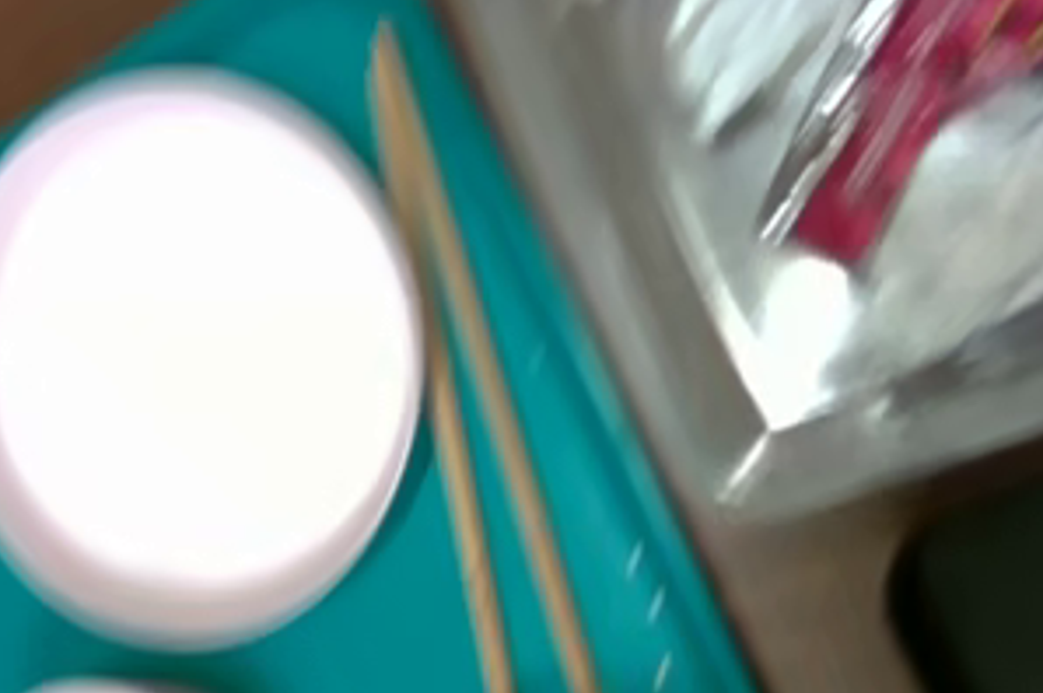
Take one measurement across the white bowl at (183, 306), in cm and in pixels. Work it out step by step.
Actual size ≈ 19.1 cm
Edges: (180, 71), (180, 645)
Apparent size = 645 − 71 = 574 px
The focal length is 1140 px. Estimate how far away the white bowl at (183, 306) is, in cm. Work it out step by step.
Depth = focal length × actual size ÷ apparent size = 1140 × 19.1 ÷ 574 = 37.9 cm
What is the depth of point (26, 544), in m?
0.408
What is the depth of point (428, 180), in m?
0.358
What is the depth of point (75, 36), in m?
0.404
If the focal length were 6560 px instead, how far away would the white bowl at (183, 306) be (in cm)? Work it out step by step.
Depth = focal length × actual size ÷ apparent size = 6560 × 19.1 ÷ 574 = 218.3 cm
